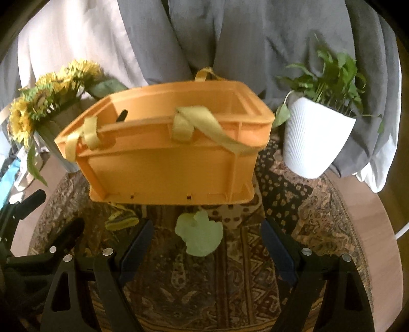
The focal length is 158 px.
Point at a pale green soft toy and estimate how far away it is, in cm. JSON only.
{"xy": [201, 236], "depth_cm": 17.6}
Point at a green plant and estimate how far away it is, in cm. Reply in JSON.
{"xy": [317, 143], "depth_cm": 21.6}
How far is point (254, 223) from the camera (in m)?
0.218
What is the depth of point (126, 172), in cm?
20.3
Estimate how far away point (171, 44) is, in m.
0.238
